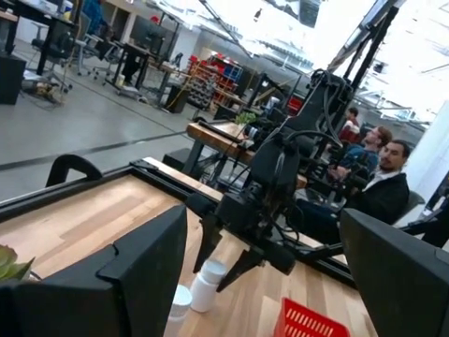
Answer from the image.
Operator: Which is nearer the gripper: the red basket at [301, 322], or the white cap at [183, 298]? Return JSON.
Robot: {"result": "white cap"}
